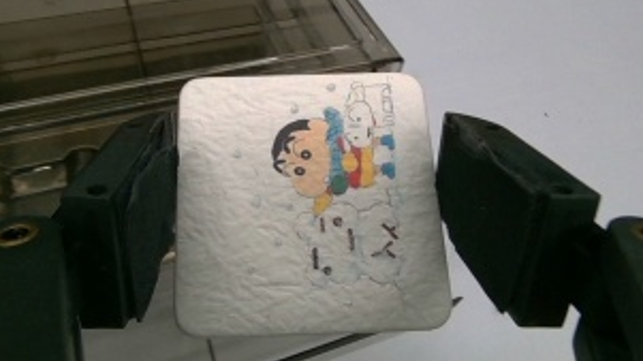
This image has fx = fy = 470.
**Question:** How wide does the white square card measure? [centimetres] Roughly is fine.
**Answer:** 5

